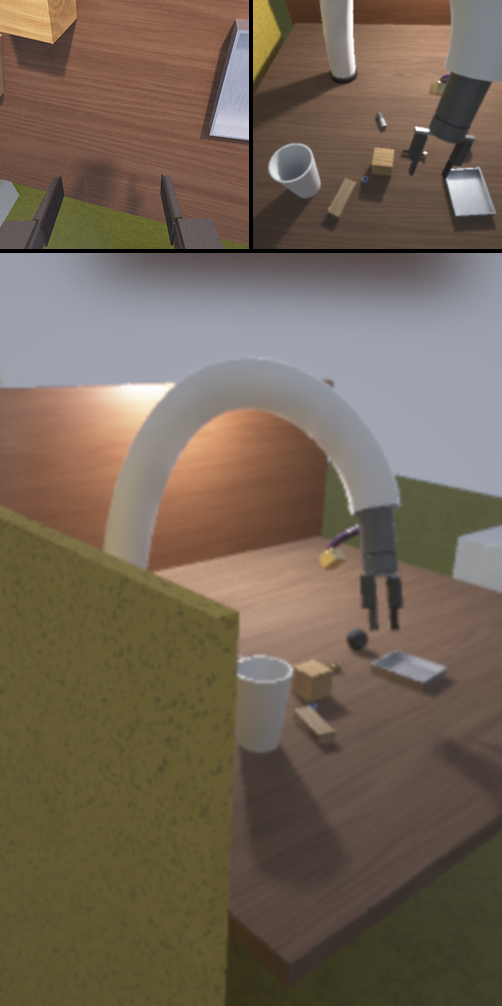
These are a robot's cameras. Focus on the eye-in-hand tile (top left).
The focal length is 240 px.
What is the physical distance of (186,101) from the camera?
22.5cm

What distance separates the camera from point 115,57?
0.691 ft

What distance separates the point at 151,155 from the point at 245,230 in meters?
0.213

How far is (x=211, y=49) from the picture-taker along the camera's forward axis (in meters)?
0.185

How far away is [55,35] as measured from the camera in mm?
163

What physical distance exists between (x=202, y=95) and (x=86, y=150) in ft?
0.576

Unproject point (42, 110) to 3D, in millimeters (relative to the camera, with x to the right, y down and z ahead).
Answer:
(-99, -17, 288)

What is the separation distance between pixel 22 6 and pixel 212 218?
0.373m

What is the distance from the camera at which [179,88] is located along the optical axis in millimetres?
217

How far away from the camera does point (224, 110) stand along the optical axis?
219mm

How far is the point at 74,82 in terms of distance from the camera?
24.3 cm

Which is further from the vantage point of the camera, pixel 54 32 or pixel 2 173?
pixel 2 173

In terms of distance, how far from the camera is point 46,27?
0.504 ft

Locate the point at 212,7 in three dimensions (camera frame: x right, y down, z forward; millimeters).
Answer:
(60, -80, 164)

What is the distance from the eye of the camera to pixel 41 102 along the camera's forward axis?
279 mm

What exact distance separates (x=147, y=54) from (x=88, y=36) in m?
0.053

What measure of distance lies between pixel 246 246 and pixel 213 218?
1844 millimetres

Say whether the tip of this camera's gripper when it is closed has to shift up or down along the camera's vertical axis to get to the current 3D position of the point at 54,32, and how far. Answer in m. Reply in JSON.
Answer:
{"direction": "up", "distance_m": 0.098}

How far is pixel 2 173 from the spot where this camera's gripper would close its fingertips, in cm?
38.9

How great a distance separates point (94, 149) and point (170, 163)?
101mm

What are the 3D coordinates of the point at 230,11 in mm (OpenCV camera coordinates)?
(72, -77, 163)
